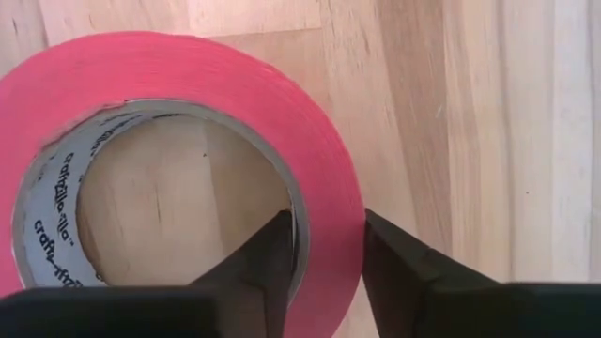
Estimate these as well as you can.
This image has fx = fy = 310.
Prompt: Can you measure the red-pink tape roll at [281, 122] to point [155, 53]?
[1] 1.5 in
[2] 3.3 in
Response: 1

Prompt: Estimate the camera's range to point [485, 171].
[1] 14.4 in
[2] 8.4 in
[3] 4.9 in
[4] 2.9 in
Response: 3

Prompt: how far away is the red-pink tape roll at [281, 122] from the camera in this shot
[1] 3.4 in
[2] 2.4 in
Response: 1

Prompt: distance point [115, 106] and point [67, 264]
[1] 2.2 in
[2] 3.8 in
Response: 1

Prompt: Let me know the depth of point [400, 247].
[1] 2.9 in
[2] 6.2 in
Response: 1

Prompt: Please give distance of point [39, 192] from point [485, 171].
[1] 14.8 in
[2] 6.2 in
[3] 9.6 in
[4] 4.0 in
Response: 2

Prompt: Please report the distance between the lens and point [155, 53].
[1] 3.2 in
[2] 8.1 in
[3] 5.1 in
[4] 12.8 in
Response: 1

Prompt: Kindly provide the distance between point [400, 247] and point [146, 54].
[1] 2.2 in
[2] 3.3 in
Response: 2

